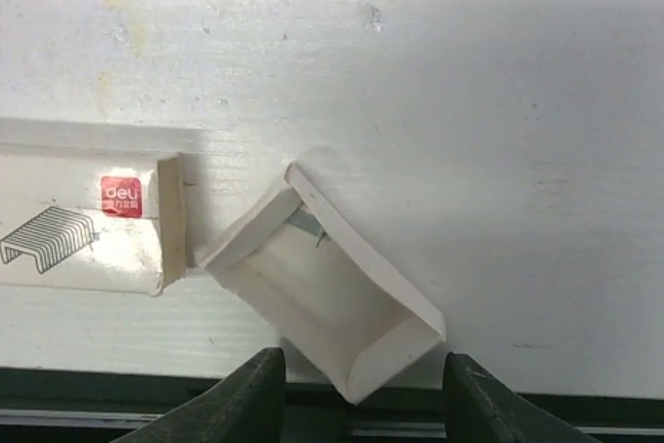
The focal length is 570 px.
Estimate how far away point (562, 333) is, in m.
0.147
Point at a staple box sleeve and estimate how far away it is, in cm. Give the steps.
Position in the image: (53, 221)
Edge pixels: (48, 286), (55, 150)
Span in the image = √((55 − 48)² + (286 − 150)²) = 136 px
True span ≈ 3.0 cm
Depth = focal length × true span / span in the image = 570 × 3.0 / 136 = 12.6 cm
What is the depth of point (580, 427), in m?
0.161
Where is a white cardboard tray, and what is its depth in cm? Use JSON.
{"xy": [329, 293], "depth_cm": 14.4}
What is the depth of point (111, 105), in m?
0.125
